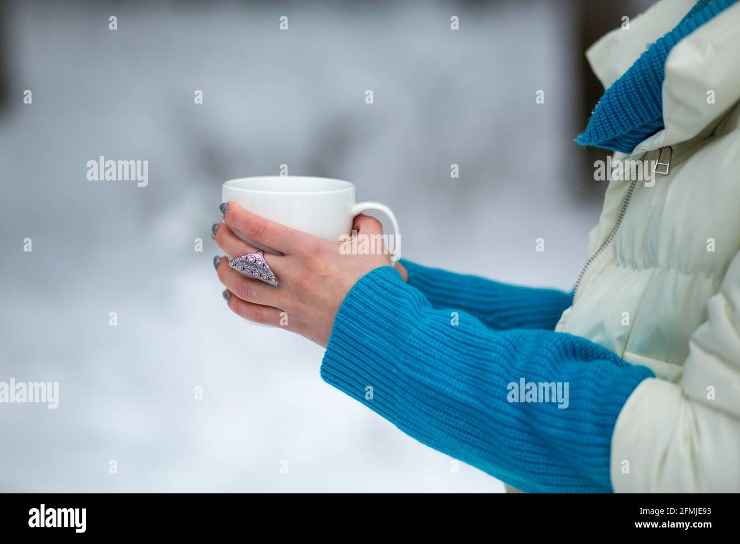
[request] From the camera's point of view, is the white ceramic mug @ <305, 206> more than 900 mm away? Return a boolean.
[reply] false
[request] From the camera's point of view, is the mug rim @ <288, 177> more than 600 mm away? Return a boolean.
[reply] true
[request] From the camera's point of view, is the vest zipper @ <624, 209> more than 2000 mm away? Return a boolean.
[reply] false
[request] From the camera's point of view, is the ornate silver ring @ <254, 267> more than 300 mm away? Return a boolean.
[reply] true
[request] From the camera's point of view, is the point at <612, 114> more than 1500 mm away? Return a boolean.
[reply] false
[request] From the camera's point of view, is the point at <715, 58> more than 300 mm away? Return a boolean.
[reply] true
